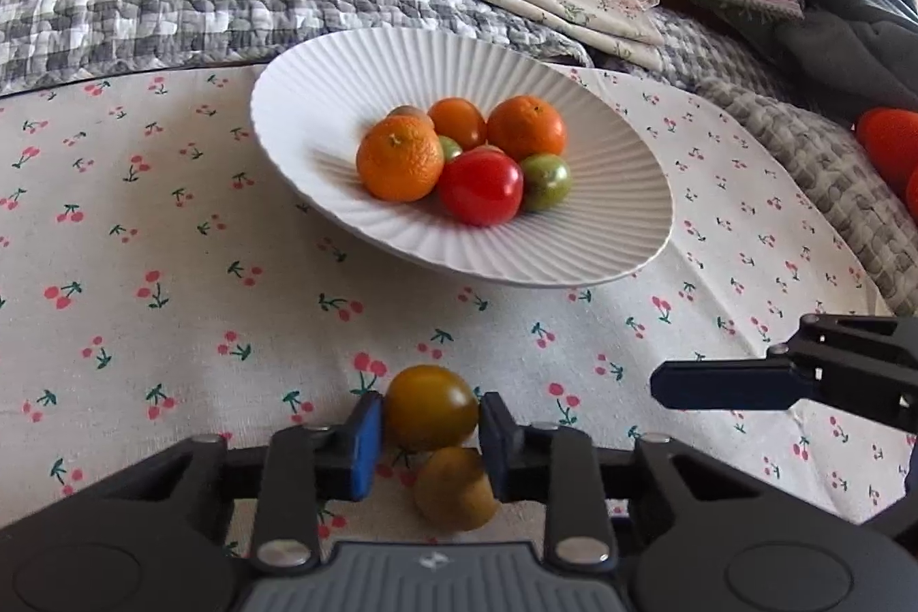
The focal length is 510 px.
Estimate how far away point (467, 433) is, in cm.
14.9
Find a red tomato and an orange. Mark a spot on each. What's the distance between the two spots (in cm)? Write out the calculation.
Red tomato: pixel (478, 187), depth ≈ 21.1 cm
Orange: pixel (399, 157), depth ≈ 19.7 cm
Gap across the image ≈ 3.4 cm
Depth gap = 21.1 − 19.7 = 1.4 cm
Straight-line distance = √(gap across the image² + depth gap²) = √(3.4² + 1.4²) = 3.7 cm
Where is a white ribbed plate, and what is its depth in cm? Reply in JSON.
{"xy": [323, 92], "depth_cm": 24.6}
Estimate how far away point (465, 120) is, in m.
0.257
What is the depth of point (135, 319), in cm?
16.7
